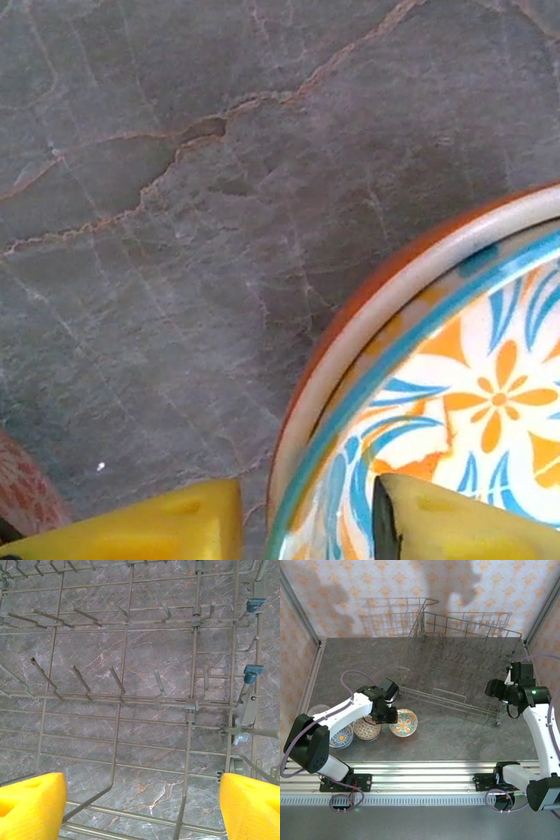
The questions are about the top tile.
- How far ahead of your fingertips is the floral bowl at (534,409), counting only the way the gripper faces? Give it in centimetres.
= 3.7
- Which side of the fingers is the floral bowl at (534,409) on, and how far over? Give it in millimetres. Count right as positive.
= 53
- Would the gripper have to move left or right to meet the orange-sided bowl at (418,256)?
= right
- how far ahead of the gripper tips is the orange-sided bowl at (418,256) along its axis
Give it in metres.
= 0.005
